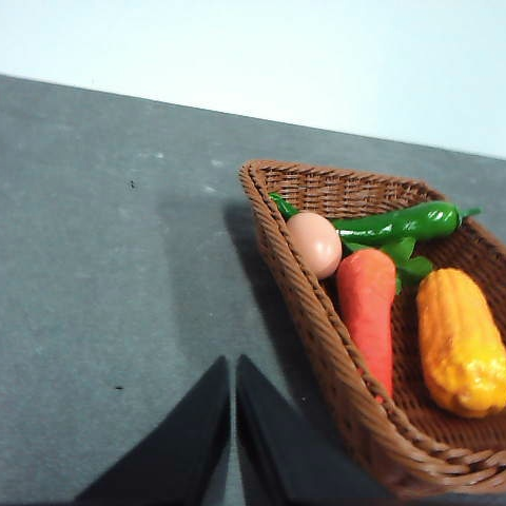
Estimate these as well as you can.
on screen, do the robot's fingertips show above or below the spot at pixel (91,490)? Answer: In the picture, the robot's fingertips are above the spot at pixel (91,490).
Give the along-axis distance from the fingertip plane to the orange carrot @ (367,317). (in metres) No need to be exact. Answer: About 0.16 m, forward only.
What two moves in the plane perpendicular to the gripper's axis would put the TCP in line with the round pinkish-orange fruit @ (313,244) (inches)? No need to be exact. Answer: The gripper should go 2 in right and 2 in down.
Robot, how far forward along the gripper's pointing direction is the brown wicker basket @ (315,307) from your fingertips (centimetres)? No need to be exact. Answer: 13 cm from the fingertips.
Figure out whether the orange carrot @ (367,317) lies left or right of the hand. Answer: Going by the photo, right.
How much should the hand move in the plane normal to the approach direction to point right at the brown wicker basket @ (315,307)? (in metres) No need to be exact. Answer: To line the gripper up with the brown wicker basket @ (315,307) in its own frame, it should move 0.04 m right and 0.05 m down.
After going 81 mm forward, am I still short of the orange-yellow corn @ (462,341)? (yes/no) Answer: yes
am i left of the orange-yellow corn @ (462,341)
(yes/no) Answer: yes
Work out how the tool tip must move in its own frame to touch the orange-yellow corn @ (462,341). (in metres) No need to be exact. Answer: Measured from the fingertips in the gripper frame, the orange-yellow corn @ (462,341) lies 0.13 m right, 0.07 m down and 0.13 m forward.
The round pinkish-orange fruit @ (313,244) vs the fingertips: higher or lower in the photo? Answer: In the photo, the round pinkish-orange fruit @ (313,244) appears higher than the fingertips.
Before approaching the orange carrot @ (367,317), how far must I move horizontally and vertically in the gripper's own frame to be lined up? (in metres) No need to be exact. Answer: Aligning the claw with the orange carrot @ (367,317) in the gripper's frame takes 0.08 m right and 0.07 m down.
